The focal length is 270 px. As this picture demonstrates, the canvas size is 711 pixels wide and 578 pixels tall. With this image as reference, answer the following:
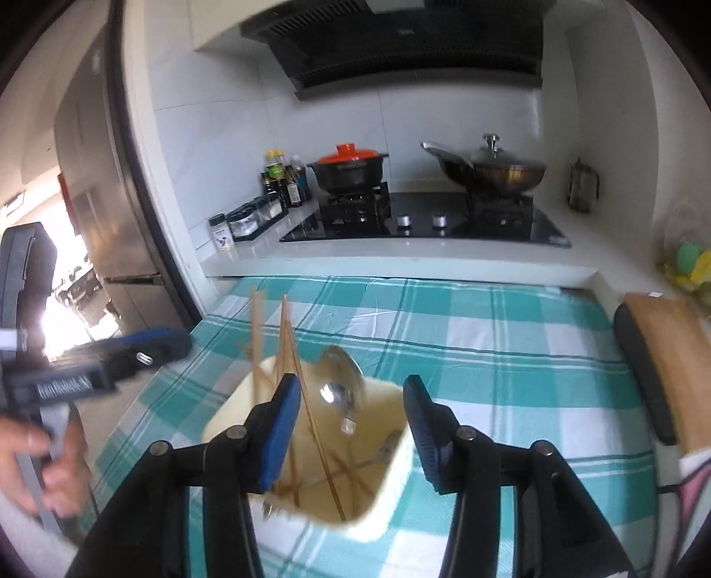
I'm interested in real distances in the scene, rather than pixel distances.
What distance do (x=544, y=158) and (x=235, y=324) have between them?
1.15m

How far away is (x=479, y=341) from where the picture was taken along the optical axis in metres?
0.40

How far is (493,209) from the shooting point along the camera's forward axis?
24.31 inches

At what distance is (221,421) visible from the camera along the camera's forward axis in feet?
0.70

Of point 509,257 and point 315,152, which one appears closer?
point 509,257

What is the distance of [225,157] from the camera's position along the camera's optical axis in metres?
0.77

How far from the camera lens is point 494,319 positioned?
429mm

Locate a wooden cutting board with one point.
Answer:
[667, 347]

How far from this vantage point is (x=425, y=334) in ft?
1.42

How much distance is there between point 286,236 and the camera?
0.74 metres

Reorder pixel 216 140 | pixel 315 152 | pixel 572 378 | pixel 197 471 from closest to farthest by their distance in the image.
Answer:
pixel 197 471, pixel 572 378, pixel 216 140, pixel 315 152

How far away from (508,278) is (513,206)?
258 mm

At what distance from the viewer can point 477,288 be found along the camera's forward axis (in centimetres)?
49.9

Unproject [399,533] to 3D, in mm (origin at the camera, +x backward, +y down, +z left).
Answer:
(-204, 230, -50)

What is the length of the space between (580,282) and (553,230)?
0.638ft

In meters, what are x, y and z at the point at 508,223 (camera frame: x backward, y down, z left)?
(-0.601, -0.216, -0.408)

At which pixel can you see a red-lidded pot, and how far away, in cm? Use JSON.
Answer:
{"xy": [349, 171], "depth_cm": 70.2}

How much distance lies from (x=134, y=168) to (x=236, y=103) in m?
0.48

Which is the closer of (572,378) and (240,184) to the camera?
(572,378)

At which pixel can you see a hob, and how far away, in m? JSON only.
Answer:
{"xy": [427, 222], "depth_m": 0.656}

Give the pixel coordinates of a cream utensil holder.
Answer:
(387,507)

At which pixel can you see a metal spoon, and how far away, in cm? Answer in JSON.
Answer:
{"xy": [340, 394], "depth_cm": 24.2}

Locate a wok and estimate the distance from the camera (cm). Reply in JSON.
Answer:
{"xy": [493, 171], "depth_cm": 52.3}
